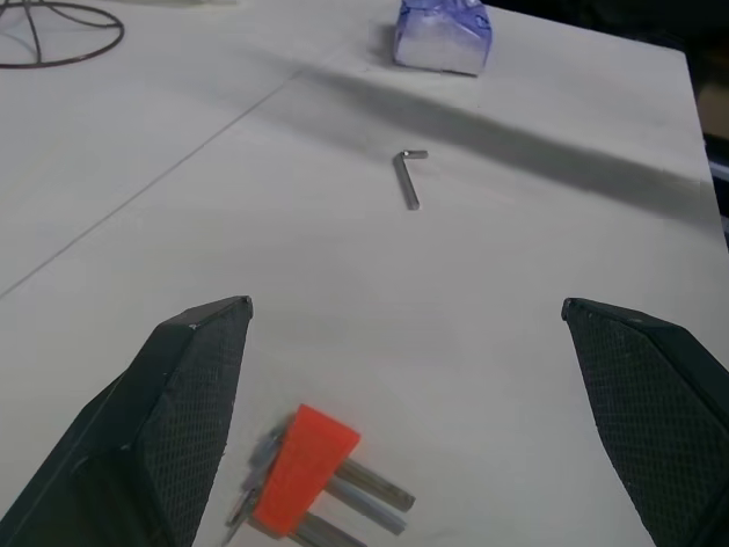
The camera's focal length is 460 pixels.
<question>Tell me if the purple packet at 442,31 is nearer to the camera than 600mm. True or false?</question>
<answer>true</answer>
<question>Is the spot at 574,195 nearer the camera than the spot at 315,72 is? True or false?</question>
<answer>true</answer>
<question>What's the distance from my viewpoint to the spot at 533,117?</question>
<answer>431mm</answer>
